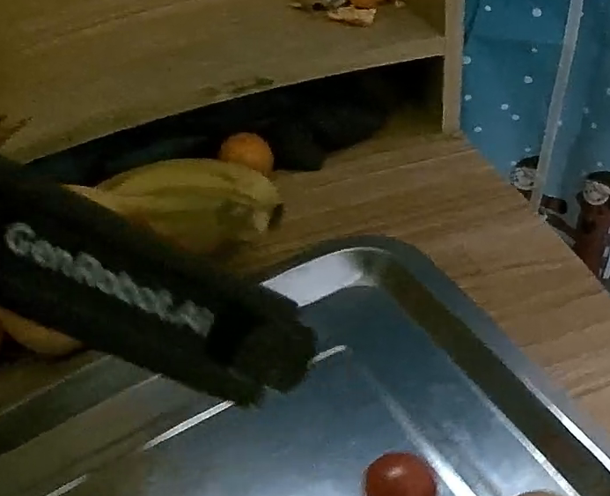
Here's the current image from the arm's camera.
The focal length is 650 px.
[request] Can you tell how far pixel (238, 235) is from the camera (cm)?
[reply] 30.4
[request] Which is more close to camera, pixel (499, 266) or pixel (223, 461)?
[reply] pixel (223, 461)
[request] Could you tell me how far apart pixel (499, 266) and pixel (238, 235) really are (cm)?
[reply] 12.6
